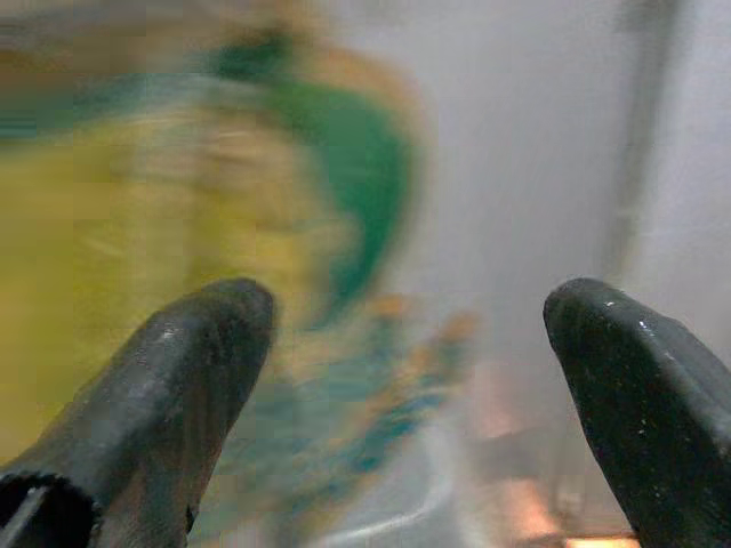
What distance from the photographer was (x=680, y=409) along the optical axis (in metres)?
0.062

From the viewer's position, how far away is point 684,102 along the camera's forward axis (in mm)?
275

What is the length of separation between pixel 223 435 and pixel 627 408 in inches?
2.71

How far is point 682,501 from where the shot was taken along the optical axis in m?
0.064

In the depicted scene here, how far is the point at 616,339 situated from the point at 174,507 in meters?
0.073

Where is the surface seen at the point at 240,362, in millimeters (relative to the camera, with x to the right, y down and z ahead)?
(-23, 17, 86)

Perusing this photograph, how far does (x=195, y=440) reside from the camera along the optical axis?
0.224 ft

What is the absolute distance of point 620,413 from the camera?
7.5cm

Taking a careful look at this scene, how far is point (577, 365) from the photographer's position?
89 millimetres

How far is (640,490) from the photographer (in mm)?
71

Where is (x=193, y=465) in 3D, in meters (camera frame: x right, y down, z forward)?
(-0.026, 0.029, 0.069)

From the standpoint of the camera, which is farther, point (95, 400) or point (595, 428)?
point (595, 428)

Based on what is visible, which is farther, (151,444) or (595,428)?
(595,428)

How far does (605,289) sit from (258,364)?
70 mm

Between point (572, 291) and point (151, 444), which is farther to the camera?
point (572, 291)

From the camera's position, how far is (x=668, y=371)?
2.55 inches

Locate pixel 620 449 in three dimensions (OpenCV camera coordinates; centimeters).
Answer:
(4.2, 3.0, 7.6)

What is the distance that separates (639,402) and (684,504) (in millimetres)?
14

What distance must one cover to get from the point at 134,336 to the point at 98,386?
0.041 ft

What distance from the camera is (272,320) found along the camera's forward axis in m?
0.100

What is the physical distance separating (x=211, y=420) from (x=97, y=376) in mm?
18
